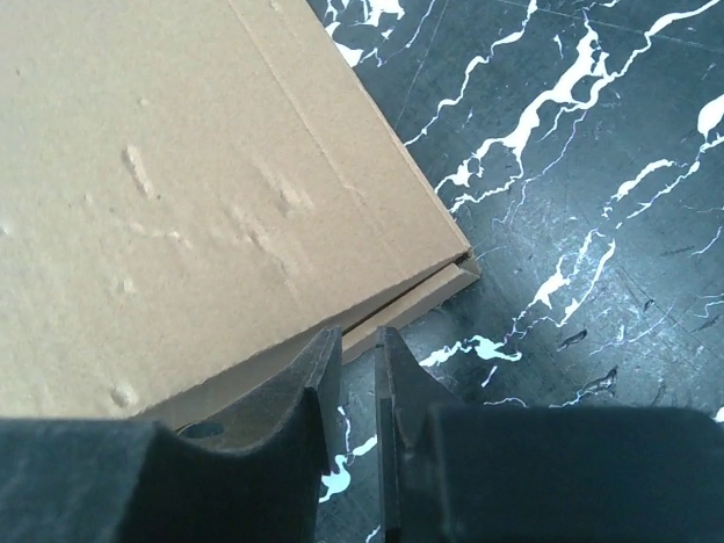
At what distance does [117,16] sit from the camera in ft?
0.67

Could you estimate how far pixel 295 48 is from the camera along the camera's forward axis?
0.20 m

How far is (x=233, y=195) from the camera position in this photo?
179 mm

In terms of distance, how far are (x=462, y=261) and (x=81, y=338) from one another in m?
0.13

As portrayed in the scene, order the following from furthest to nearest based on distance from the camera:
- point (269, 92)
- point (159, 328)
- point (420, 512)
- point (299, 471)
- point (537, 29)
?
point (537, 29) → point (269, 92) → point (159, 328) → point (299, 471) → point (420, 512)

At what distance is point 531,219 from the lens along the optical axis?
224mm

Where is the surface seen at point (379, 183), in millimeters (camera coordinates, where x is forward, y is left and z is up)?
(181, -7, 31)

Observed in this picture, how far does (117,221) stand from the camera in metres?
0.18

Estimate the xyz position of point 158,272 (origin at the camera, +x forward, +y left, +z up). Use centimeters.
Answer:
(17.2, 6.9, 0.0)

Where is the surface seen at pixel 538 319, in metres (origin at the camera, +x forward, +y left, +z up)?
(0.220, -0.079, -0.021)

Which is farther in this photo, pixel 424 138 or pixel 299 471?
pixel 424 138

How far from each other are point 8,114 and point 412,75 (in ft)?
0.55

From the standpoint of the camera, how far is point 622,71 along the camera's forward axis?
0.708ft

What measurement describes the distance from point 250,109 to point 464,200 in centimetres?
10.4

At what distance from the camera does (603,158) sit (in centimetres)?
21.6

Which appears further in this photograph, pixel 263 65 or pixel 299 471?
pixel 263 65

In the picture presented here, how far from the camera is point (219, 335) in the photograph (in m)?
0.17

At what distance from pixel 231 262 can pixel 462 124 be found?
0.13 meters

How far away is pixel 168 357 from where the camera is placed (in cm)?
16.5

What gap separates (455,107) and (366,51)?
0.183 feet

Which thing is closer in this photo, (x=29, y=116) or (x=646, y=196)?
(x=29, y=116)

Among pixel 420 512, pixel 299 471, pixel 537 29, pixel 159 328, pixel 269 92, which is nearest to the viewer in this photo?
pixel 420 512

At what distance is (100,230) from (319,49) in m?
0.10
